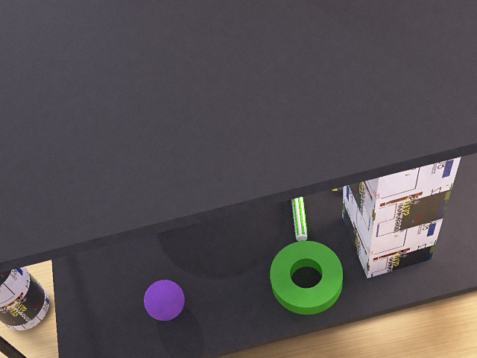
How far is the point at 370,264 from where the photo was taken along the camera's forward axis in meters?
0.648

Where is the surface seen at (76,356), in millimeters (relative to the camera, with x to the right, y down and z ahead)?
(-160, 176, 666)

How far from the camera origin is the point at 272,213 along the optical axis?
0.727 meters

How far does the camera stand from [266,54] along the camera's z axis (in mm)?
498

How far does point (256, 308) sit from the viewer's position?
0.671 m

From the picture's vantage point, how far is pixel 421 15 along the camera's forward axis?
50.1cm

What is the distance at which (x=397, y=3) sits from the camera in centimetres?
51.1

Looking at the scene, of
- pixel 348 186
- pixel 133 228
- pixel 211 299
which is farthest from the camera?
pixel 211 299

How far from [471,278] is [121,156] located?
385 mm

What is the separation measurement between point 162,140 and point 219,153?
0.138ft

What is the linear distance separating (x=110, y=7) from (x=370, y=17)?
0.677 ft

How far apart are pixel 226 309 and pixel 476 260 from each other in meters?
0.254

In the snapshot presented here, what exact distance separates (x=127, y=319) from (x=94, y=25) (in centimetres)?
30.1

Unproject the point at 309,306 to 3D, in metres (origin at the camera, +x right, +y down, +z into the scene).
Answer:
(0.068, 0.122, 0.646)

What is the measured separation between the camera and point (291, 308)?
2.162 ft

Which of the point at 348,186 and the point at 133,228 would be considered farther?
the point at 348,186

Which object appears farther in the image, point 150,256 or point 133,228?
point 150,256

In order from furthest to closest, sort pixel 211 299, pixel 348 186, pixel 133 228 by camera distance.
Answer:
1. pixel 211 299
2. pixel 348 186
3. pixel 133 228

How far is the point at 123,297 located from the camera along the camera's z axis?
0.694 meters

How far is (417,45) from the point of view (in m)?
0.486

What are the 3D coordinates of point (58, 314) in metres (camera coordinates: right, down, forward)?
(-0.185, 0.139, 0.692)

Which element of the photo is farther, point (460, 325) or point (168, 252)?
point (168, 252)

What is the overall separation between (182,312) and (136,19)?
0.299 metres
